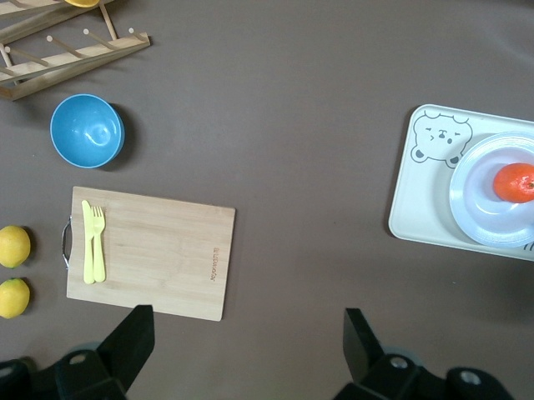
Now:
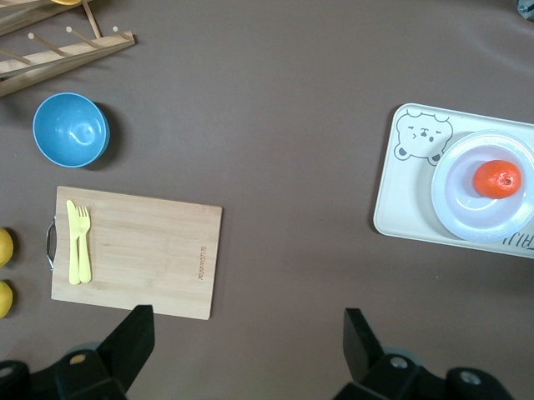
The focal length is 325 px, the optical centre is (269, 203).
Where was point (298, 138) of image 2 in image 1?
[312, 140]
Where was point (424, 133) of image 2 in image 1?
[442, 135]
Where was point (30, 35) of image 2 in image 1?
[48, 37]
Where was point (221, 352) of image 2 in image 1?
[233, 354]
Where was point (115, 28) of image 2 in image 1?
[131, 30]
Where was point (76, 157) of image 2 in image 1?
[91, 157]
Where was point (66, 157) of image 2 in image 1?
[82, 158]
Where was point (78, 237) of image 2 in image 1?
[92, 237]
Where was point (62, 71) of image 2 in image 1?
[79, 72]
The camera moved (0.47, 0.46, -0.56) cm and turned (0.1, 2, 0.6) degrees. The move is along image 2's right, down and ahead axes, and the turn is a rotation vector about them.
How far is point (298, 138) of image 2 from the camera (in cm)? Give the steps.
In image 1: (312, 140)
Lens distortion: small
Without the rotation = (312, 140) rotated by (-0.1, -2, -0.6) degrees = (300, 140)
Disparity in x = 300 − 298 = 2 px, too small to triangulate
Depth ≈ 64.6 cm
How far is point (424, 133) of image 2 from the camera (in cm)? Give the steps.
In image 1: (442, 135)
Lens distortion: small
Without the rotation = (442, 135) rotated by (-0.1, -2, -0.6) degrees = (427, 135)
Disparity in x = 427 − 424 = 3 px, too small to triangulate
Depth ≈ 64.4 cm
